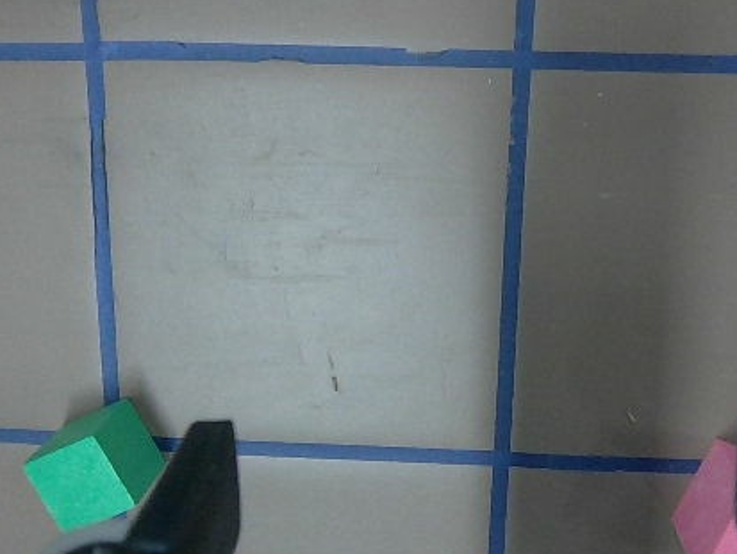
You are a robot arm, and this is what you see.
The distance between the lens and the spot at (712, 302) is 46.7cm.
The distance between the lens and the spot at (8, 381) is 53.2cm.
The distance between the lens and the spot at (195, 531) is 12.3cm.
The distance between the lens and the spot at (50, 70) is 47.6cm.
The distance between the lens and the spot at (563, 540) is 51.8cm.
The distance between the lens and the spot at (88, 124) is 48.2cm.
